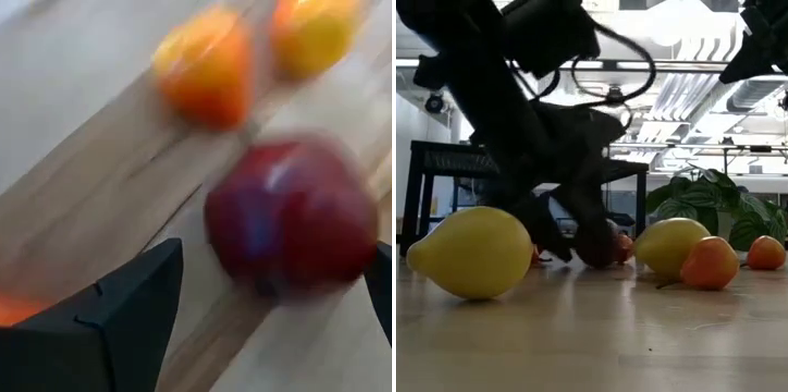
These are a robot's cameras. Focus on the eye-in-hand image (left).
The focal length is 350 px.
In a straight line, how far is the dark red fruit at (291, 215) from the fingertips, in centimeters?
2.4 cm
